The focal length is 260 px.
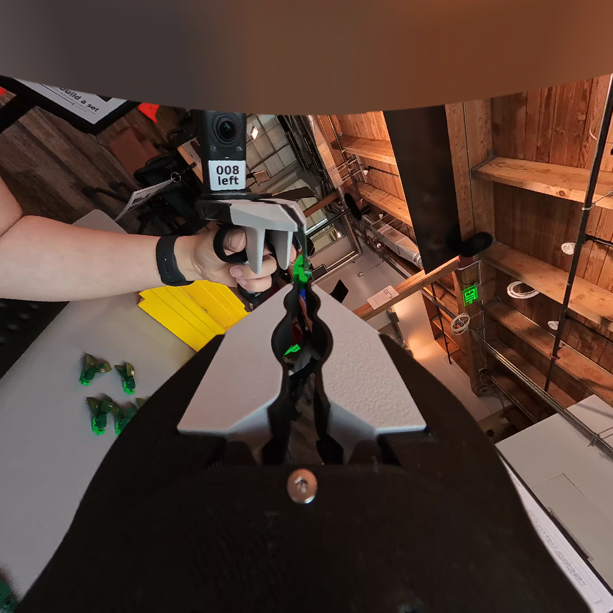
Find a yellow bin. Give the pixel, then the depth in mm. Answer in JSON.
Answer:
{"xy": [192, 308], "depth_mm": 564}

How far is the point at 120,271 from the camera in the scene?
0.999ft

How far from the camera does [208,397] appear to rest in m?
0.072

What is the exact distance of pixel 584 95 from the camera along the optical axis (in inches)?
77.16

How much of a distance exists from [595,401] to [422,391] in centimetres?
540.3

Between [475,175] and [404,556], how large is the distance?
12.671 feet

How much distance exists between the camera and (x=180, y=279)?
313mm

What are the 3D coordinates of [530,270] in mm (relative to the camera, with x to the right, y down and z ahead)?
(2776, -449, 3183)

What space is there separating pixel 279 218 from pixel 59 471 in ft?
1.219

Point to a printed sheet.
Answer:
(564, 557)

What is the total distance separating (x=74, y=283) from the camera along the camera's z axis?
292mm

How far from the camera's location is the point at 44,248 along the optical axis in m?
0.274

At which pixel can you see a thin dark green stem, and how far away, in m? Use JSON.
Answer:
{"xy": [306, 248], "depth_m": 0.167}

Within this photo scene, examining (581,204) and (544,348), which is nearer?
(581,204)

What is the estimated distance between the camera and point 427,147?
2740 mm

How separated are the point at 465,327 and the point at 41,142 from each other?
5.564 metres

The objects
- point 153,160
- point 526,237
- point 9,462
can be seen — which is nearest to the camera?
point 9,462

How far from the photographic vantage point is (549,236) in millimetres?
2908

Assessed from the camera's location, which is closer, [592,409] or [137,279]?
[137,279]

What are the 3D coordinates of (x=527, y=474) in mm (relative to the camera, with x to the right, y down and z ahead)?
(2952, 2241, 3429)
